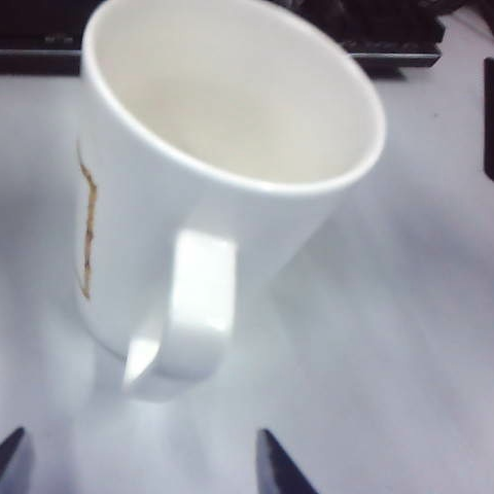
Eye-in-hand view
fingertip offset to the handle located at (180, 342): Right by 0.7 centimeters, up by 0.8 centimeters, forward by 1.9 centimeters
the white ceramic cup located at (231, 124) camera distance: 16.8 centimeters
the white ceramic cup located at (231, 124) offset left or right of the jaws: Right by 2.4 centimeters
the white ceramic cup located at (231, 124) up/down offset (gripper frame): Up by 3.7 centimeters
